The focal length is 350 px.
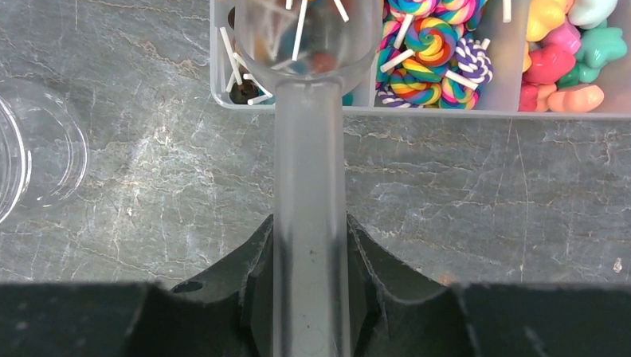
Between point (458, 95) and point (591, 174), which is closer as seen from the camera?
point (458, 95)

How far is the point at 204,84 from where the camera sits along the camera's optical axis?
0.206 m

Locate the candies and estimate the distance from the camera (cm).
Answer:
[425,45], 17.3 cm

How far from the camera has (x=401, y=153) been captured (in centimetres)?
21.9

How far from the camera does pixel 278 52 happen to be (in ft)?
0.439

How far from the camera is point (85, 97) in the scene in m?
0.202

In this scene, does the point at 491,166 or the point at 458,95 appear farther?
the point at 491,166

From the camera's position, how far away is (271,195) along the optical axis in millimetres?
218

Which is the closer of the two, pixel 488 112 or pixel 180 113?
pixel 488 112

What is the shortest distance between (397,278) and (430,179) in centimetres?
15.5

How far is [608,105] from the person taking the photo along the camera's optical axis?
185mm

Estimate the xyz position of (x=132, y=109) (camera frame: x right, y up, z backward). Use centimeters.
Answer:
(-10.9, 4.1, -20.5)

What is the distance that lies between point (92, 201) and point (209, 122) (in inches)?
3.45

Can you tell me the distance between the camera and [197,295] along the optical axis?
0.063 m

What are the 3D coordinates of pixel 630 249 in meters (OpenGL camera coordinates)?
(0.221, -0.049, -0.239)

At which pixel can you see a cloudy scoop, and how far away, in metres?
(309, 149), 0.126 metres

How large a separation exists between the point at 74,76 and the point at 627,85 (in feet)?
1.003

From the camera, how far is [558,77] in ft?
0.607

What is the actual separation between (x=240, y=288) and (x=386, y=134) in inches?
6.52
